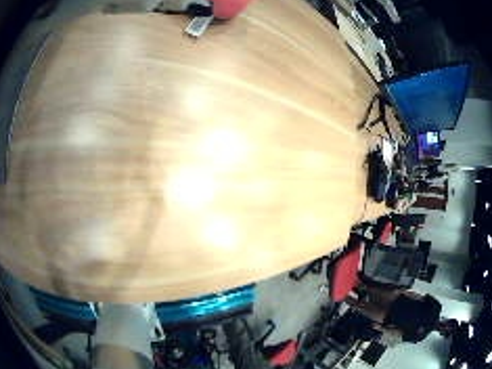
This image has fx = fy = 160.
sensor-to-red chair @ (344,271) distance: 40.3 inches
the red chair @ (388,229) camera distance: 61.6 inches
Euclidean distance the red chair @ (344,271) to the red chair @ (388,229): 42.6 inches
